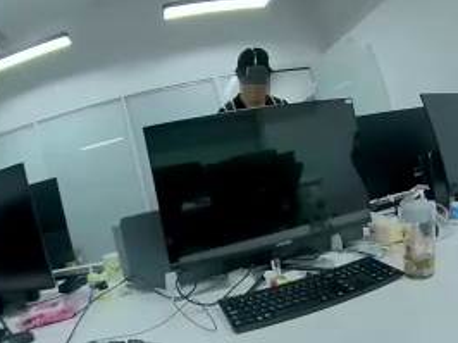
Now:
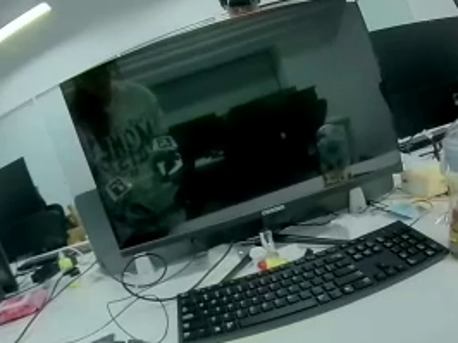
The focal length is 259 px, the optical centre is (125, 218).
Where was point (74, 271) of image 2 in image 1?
[103, 285]
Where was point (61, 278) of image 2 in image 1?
[92, 289]
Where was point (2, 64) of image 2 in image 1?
[10, 85]
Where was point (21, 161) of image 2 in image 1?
[52, 180]
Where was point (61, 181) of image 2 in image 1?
hidden
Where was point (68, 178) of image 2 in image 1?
hidden
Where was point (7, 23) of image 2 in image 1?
[29, 48]
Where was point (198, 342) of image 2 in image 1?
[247, 327]
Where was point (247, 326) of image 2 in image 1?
[279, 315]
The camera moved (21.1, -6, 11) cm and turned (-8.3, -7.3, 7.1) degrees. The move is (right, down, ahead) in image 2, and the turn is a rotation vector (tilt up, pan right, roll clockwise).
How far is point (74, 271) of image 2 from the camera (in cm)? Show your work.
Same point in image 1: (103, 285)
Lens distortion: small
Without the rotation = (103, 285) rotated by (8.3, 7.3, -7.1) degrees = (142, 246)
Shift in x = 142 - 74 = 68 px
Pixels from centre = 142 - 125 = 17 px
Depth = (focal length * move right - pixels from centre * move ahead) / shift = (259 * 21.1 - 17 * 11) / 68 = (5464.9 - 187) / 68 = 5277.9 / 68 = 77.6 cm
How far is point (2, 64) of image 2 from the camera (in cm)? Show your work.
Same point in image 1: (10, 85)
Lens distortion: too large to triangulate
Depth by eye ~ 298.3 cm
